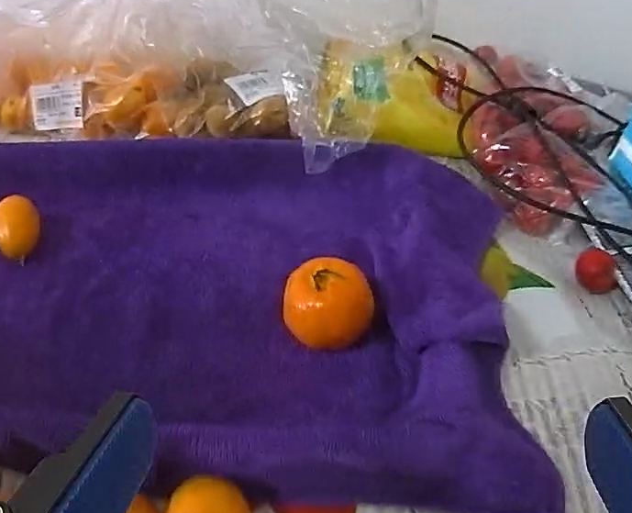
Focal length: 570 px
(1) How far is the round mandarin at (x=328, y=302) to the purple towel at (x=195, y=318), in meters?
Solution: Approximately 0.077 meters.
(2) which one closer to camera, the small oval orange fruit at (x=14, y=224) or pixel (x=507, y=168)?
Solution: The small oval orange fruit at (x=14, y=224) is in front.
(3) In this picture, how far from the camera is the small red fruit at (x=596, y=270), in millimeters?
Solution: Somewhere near 309 millimeters.
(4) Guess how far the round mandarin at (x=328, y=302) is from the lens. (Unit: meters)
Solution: Approximately 0.257 meters.
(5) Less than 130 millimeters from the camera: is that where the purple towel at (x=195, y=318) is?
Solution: No.
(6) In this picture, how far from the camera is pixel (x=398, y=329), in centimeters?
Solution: About 26.8 centimeters.
